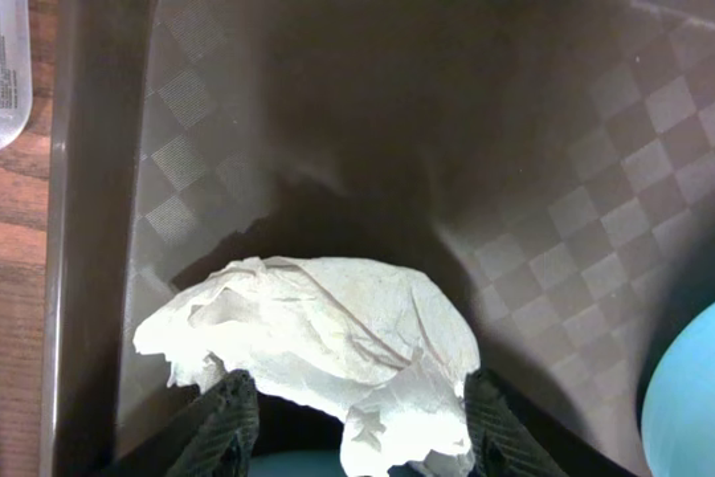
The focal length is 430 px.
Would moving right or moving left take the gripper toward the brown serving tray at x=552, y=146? right
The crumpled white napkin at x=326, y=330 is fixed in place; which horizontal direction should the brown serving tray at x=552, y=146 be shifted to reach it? left
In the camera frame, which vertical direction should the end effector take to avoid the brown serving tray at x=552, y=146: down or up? down
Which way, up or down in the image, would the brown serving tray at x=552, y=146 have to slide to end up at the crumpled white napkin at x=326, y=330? down
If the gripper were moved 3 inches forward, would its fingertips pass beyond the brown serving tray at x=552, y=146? Yes.
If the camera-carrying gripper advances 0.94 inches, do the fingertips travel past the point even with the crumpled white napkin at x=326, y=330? Yes.
